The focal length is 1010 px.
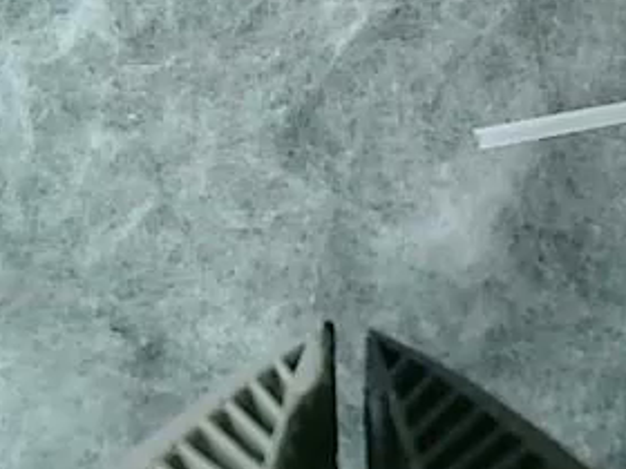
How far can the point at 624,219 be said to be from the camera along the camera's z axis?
6.05 inches

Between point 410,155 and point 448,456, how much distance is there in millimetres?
64

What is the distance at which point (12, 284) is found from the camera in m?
0.166

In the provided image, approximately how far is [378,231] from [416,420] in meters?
0.046

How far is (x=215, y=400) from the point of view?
0.118m

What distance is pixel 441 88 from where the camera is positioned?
164 mm

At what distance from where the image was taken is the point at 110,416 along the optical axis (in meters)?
0.158

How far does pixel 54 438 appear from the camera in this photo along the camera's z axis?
0.159 m

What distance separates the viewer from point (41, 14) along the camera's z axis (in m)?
0.179

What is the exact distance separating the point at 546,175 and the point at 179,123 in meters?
0.060

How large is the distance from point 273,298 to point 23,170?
47 mm

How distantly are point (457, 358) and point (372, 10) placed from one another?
0.199 ft

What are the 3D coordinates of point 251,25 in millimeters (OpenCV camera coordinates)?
(-10, -35, 173)

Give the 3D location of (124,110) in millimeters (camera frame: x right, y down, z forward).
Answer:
(-31, -20, 172)

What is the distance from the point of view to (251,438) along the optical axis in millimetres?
113

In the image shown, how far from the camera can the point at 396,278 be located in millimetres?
156

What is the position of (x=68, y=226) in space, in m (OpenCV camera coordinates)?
(-0.039, -0.001, 0.168)

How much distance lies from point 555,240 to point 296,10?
0.059 metres
